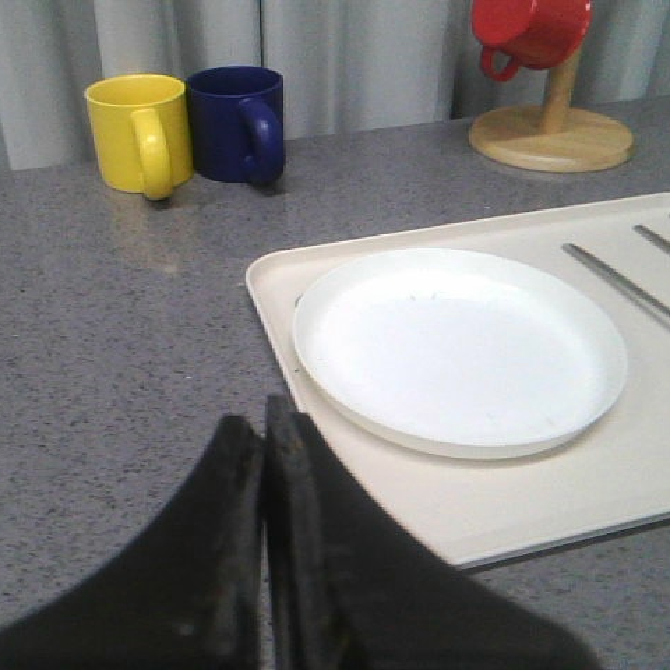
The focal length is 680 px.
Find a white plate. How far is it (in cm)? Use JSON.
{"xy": [471, 352], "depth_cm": 40.8}
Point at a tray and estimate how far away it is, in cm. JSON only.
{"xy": [634, 471], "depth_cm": 33.4}
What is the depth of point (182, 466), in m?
0.348
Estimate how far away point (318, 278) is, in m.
0.484
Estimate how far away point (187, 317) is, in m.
0.454
